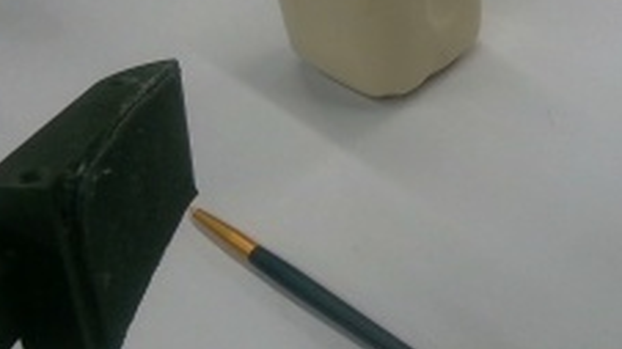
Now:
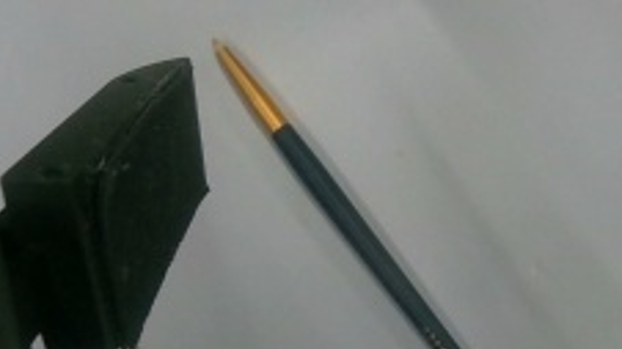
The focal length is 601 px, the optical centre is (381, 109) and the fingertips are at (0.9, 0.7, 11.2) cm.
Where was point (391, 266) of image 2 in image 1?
[367, 322]
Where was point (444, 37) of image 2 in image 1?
[368, 167]
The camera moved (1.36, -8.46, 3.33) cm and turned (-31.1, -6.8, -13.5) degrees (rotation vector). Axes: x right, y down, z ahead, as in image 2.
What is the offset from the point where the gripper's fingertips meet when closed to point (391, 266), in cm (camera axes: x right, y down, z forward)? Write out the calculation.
In image 1: (367, 322)
Lens distortion: small
With the camera's turn undone = (367, 322) rotated by (31.1, 6.8, 13.5) degrees = (429, -12)
Shift in y = -12 - 266 = -278 px
Pixels from centre = -12 - 109 = -121 px
Depth = (focal length * move down - pixels from centre * move ahead) / shift = (601 * (-8.46) - (-121) * 3.33) / (-278) = (-5084.46 - (-402.93)) / (-278) = -4681.53 / (-278) = 16.8 cm
Right of the camera = (x - centre x) * depth / focal length = (391 - 381) * 16.8 / 601 = 0.3 cm
Down from the camera = (y - centre y) * depth / focal length = (266 - 109) * 16.8 / 601 = 4.4 cm
Offset = (right, down, depth) - fingertips = (0.3, 4.4, 16.8) - (0.9, 0.7, 11.2) = (-0.6, 3.7, 5.6) cm
If I closed now, would that point be between the fingertips? no
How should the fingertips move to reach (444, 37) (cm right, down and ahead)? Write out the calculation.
In image 1: (368, 167)
Lens distortion: small
With the camera's turn undone = (368, 167) rotated by (31.1, 6.8, 13.5) degrees = (471, -172)
Shift in y = -172 - 37 = -209 px
Pixels from centre = -172 - 109 = -281 px
Depth = (focal length * move down - pixels from centre * move ahead) / shift = (601 * (-8.46) - (-281) * 3.33) / (-209) = (-5084.46 - (-935.73)) / (-209) = -4148.73 / (-209) = 19.9 cm
Right of the camera = (x - centre x) * depth / focal length = (444 - 381) * 19.9 / 601 = 2.1 cm
Down from the camera = (y - centre y) * depth / focal length = (37 - 109) * 19.9 / 601 = -2.4 cm
Offset = (right, down, depth) - fingertips = (2.1, -2.4, 19.9) - (0.9, 0.7, 11.2) = (1.2, -3.1, 8.7) cm
If I closed now, would that point be between the fingertips? no
